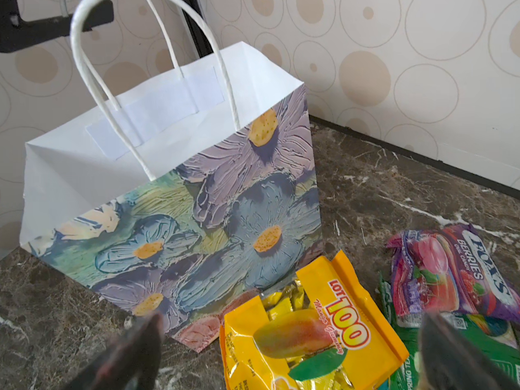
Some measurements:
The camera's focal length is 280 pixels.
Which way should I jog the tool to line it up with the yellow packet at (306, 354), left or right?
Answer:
right
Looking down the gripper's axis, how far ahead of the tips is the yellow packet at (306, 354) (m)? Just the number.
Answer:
0.116
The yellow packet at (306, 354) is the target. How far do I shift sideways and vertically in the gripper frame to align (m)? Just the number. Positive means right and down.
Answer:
0.019, 0.203
